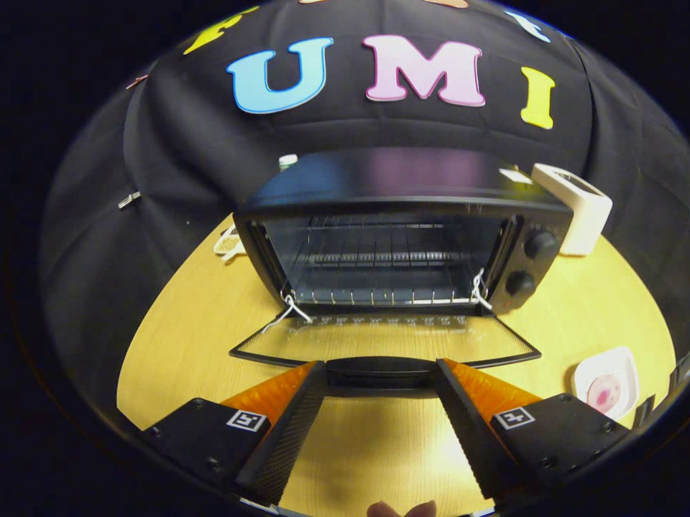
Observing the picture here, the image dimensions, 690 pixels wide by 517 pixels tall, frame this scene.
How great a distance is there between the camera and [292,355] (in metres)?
0.280

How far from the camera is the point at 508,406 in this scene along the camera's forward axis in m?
0.062

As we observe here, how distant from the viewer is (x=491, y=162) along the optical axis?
25.3cm

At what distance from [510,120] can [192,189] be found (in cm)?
108.3

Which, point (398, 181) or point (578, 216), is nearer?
point (398, 181)

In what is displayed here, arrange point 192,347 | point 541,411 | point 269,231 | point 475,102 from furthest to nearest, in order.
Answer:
point 475,102 → point 192,347 → point 269,231 → point 541,411

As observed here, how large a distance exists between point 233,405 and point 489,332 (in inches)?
12.44

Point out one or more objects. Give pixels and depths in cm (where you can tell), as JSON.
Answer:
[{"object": "wire rack", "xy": [378, 276]}, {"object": "white boxy appliance", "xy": [576, 208], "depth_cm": 27.2}, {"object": "small white plate", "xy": [626, 373]}, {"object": "black toaster oven", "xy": [399, 237]}, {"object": "dark door handle", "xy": [382, 366]}]

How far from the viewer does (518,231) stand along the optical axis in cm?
17.7

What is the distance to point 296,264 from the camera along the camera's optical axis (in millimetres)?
320

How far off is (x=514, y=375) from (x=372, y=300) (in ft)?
0.726

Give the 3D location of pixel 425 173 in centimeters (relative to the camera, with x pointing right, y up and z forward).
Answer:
(8.1, 10.4, 22.1)

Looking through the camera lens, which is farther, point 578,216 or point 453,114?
point 453,114

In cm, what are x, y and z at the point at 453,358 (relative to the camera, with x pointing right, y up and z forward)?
(13.2, -14.6, 24.9)

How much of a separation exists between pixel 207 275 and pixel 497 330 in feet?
1.771

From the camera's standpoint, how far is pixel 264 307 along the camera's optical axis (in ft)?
1.158

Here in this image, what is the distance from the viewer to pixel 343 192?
19.8cm

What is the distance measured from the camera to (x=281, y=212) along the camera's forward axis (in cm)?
19.9
